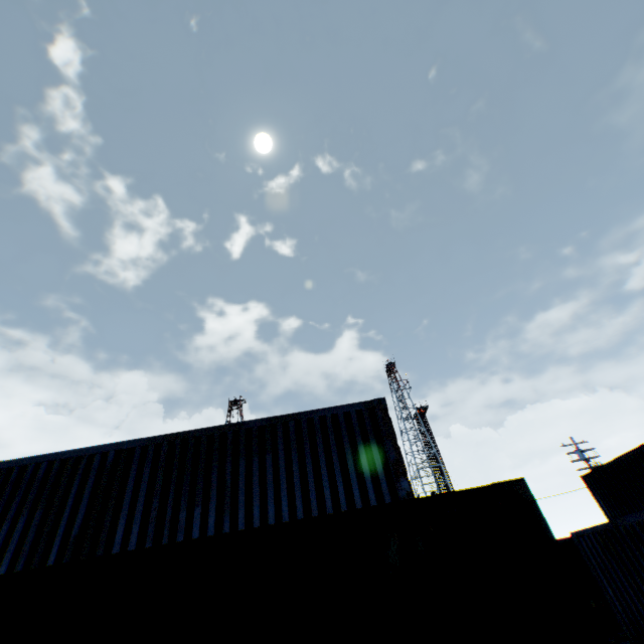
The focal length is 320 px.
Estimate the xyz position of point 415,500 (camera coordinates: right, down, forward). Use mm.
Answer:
(790, 1517, 2734)

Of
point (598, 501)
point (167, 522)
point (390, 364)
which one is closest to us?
point (167, 522)

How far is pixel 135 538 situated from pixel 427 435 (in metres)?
52.7

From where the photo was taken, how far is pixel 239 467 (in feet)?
23.2

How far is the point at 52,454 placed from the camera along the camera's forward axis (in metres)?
7.46

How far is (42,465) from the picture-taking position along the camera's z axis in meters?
7.32

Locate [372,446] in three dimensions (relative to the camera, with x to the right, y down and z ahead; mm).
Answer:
(1136, 2778, 7199)

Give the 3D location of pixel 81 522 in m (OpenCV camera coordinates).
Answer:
(-4.89, 4.07, 6.53)

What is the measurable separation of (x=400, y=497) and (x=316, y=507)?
5.62 ft

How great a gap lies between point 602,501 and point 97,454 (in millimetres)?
25871

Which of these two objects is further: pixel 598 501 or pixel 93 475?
pixel 598 501

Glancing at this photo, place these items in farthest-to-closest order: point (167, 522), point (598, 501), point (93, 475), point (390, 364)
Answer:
point (390, 364), point (598, 501), point (93, 475), point (167, 522)

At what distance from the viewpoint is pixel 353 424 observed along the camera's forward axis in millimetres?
7555

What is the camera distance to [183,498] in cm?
671

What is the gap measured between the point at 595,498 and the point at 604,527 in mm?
13321

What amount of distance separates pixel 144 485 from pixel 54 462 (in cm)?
236

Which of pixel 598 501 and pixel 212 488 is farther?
pixel 598 501

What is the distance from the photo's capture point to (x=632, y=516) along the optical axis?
347 inches

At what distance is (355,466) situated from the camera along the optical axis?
6.95 meters

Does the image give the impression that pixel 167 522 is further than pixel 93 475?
No

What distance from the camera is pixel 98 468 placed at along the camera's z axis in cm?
721

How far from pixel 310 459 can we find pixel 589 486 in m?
22.2

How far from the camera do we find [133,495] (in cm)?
682
